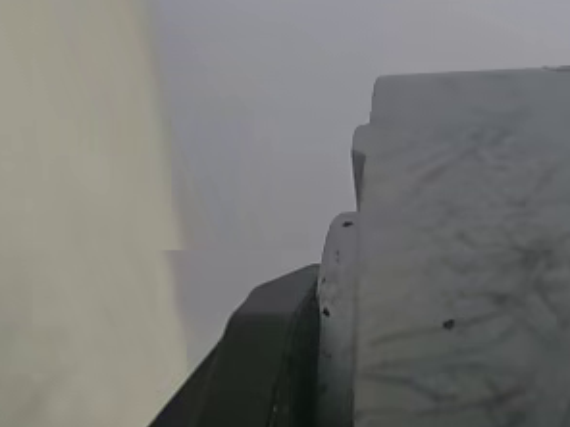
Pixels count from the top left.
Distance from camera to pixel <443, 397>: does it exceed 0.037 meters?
Yes.
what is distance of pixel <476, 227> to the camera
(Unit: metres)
About 0.077 meters from the camera.
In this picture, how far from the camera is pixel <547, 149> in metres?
Around 0.085 meters.
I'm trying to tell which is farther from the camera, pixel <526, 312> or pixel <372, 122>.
That would be pixel <372, 122>.
